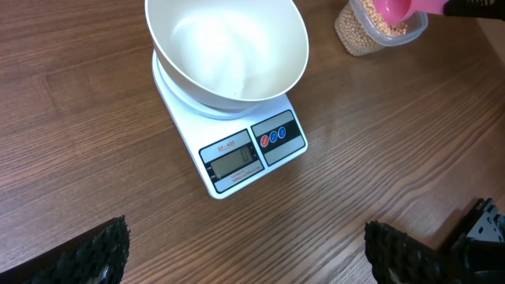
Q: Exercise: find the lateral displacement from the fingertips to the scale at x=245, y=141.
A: Left 0.9 cm.
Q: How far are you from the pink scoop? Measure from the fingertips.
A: 43.9 cm.
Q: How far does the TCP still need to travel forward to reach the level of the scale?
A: 20.8 cm.
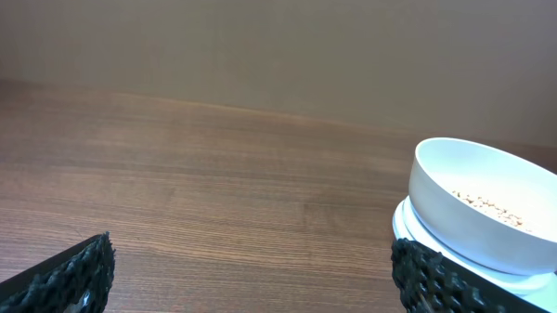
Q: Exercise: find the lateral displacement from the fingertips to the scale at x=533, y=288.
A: Right 24.8 cm.
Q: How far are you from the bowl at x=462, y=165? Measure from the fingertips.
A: 37.5 cm.
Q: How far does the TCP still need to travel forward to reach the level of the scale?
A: 11.7 cm.
